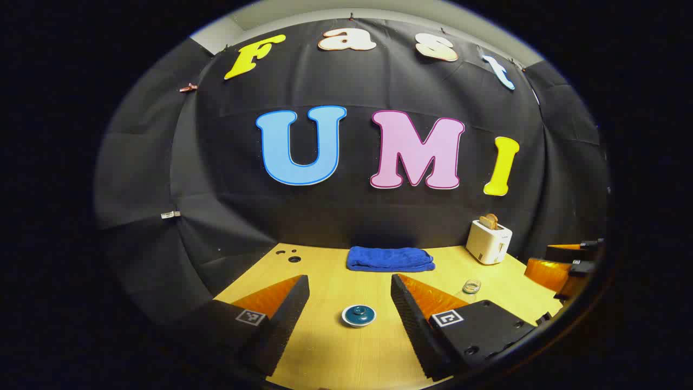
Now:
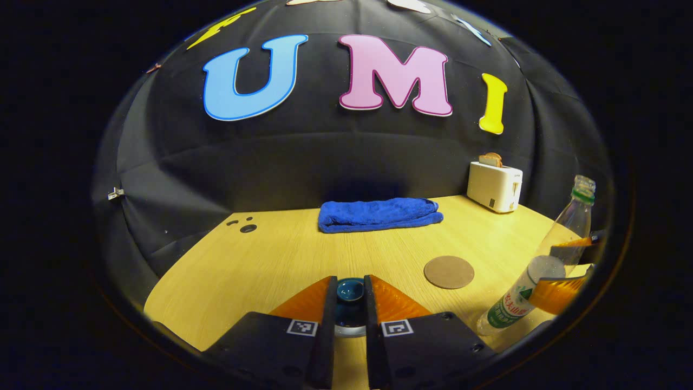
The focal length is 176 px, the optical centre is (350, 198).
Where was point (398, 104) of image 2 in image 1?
[414, 182]
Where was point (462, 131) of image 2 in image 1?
[466, 197]
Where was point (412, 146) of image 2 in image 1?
[422, 212]
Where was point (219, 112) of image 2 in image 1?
[279, 175]
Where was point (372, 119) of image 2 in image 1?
[393, 193]
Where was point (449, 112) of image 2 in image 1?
[456, 185]
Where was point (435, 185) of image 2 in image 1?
[440, 237]
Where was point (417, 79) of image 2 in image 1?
[432, 157]
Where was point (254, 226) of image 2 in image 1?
[299, 258]
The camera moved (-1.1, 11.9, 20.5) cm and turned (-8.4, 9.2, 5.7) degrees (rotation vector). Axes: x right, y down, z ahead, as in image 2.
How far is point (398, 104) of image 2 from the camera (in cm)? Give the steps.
Same point in image 1: (414, 182)
Lens distortion: too large to triangulate
Depth by eye ≈ 41.2 cm
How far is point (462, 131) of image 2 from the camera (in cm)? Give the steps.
Same point in image 1: (466, 197)
Lens distortion: too large to triangulate
Depth by eye ≈ 46.4 cm
